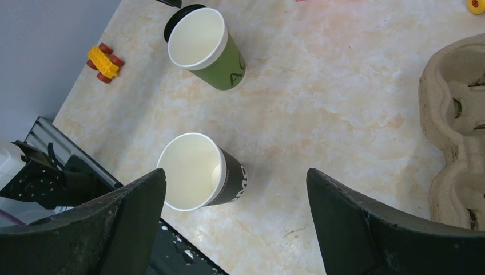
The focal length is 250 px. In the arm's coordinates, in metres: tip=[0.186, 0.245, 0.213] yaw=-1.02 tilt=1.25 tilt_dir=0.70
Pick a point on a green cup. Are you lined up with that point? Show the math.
Green cup: pixel (207, 63)
Spot straight below the gripper: (301, 202)
Gap right in the picture: about -0.085 m
Gap up in the picture: about 0.168 m
Picture right, in the arm's axes = (cos(yaw), sin(yaw)) = (cos(-1.02), sin(-1.02)) = (0.523, -0.852)
Picture up, in the arm's axes = (-sin(yaw), cos(yaw)) = (0.852, 0.523)
Move = gap right * picture right + gap up * picture up = -0.085 * (0.523, -0.852) + 0.168 * (0.852, 0.523) = (0.099, 0.160) m
Goal = tip + move = (0.186, 0.245) + (0.099, 0.160) = (0.285, 0.405) m
Distance to move = sqrt(0.099^2 + 0.160^2) = 0.188 m
Lined up (within 0.02 m)? 0.188 >= 0.02, so no
